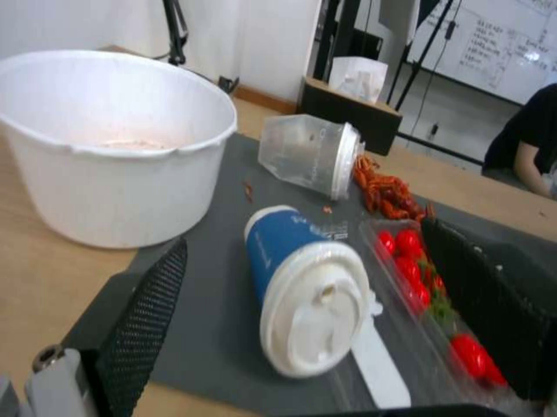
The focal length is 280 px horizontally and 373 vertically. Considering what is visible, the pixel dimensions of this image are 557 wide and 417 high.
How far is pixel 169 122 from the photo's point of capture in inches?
17.65

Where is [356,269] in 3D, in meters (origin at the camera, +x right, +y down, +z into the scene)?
(0.065, 0.037, 0.234)

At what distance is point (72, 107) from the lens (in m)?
0.36

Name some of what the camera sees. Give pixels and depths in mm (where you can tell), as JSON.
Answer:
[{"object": "clear container", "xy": [307, 154]}, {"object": "white bowl", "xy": [111, 145]}, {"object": "tomato tray", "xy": [417, 278], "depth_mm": 328}]

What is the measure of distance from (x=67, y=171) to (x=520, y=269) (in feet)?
0.98

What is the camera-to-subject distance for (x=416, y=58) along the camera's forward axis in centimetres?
236.0

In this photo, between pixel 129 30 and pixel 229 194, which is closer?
pixel 229 194

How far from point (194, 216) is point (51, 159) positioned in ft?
0.45

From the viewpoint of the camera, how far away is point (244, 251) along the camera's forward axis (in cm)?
33.0

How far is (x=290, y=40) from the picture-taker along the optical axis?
720 mm

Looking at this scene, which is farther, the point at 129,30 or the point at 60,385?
the point at 129,30

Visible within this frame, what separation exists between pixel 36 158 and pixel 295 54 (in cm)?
61.1

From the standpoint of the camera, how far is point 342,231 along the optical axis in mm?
391

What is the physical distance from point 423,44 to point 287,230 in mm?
2594

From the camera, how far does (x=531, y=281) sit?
74 millimetres

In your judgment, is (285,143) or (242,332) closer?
(242,332)

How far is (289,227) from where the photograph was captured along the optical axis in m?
0.26

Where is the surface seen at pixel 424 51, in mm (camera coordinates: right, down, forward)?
(1159, -940, 2220)
